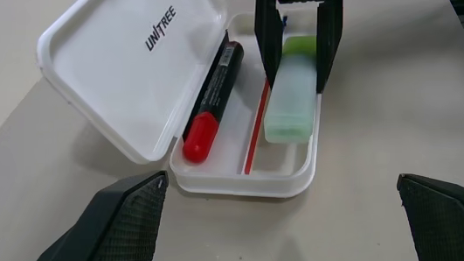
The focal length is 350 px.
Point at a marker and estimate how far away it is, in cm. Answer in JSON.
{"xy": [204, 130], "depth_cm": 22.4}
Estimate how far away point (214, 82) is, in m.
0.26
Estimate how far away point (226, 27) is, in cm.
31.8
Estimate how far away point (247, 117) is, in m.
0.25
